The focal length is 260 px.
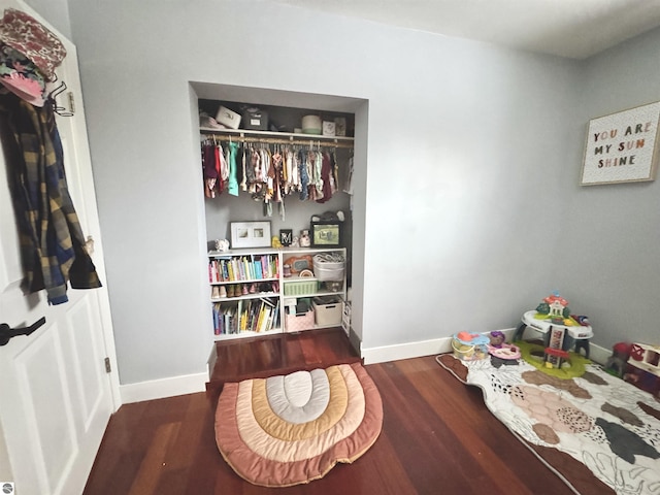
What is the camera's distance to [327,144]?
90.0 inches

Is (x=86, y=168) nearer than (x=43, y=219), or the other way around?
(x=43, y=219)

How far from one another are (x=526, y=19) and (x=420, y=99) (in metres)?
0.78

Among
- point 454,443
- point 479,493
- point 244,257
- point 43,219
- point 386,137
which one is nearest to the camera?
point 43,219

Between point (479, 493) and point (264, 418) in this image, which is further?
point (264, 418)

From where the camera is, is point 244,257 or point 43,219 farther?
point 244,257

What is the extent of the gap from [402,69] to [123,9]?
171 centimetres

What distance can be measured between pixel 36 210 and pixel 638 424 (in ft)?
10.7

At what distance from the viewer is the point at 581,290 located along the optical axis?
233cm

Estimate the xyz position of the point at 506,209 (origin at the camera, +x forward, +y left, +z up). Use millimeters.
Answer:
(2264, -1541, 328)

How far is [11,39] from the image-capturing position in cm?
82

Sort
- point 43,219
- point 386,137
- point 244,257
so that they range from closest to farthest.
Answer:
point 43,219
point 386,137
point 244,257

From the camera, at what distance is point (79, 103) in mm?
1406

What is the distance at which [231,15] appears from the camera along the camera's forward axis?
1.56 m

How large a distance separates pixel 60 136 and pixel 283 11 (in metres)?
1.41

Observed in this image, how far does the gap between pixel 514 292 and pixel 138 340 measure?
10.1ft

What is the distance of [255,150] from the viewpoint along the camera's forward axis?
7.02ft

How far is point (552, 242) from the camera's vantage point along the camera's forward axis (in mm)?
2438

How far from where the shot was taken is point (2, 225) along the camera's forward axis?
842mm

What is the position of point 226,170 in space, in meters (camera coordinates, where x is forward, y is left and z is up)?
(2.05, 0.82, 0.61)

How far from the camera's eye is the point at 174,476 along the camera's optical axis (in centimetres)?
130

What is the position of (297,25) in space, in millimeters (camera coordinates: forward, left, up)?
(1646, 206, 1409)

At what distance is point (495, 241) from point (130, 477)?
291 cm
